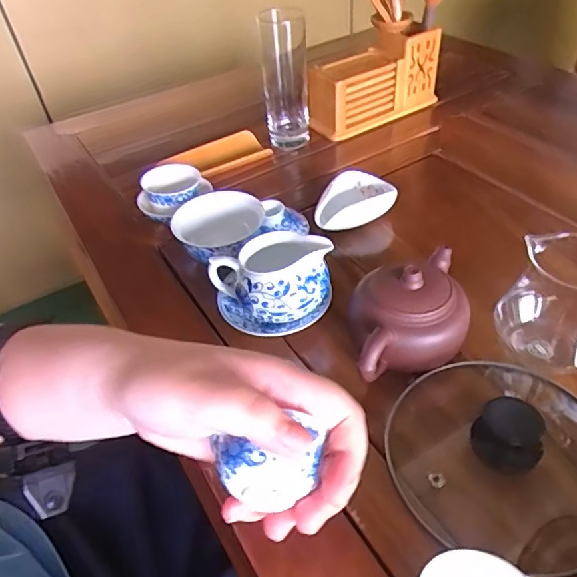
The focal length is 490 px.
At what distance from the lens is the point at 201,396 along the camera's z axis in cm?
23.0

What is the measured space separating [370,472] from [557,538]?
0.418ft

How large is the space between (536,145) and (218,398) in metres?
0.631

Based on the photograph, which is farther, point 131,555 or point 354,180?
point 354,180

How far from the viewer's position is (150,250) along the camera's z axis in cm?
58.0

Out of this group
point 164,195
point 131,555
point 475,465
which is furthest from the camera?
point 164,195

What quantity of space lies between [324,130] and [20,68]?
43.13 inches

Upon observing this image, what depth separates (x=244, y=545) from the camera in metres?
0.316

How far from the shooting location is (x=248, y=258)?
1.422ft

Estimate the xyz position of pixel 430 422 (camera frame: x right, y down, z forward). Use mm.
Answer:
(114, 107, 395)

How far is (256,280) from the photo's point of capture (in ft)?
1.339

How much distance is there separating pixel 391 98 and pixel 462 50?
0.276 metres

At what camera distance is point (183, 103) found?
0.950m

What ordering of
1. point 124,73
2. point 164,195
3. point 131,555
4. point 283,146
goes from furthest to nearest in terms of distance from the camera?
point 124,73 > point 283,146 > point 164,195 > point 131,555

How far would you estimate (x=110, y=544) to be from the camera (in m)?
0.471

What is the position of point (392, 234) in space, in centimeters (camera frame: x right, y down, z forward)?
(11.7, -6.1, 55.8)

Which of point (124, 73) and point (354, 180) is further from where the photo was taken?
point (124, 73)

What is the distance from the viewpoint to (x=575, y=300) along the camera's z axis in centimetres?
38.2

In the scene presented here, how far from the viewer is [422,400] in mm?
392

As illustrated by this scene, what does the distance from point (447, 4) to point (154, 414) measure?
2.277 meters

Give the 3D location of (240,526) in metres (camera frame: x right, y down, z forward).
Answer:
(-0.031, 0.153, 0.319)

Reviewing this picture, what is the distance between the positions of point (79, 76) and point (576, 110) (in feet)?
4.765

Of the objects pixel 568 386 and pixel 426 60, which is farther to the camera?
pixel 426 60
